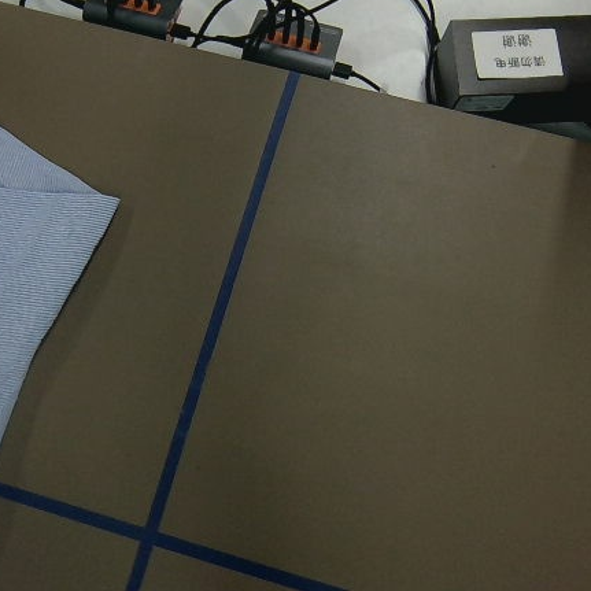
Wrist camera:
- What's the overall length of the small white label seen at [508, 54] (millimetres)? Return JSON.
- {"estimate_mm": 79}
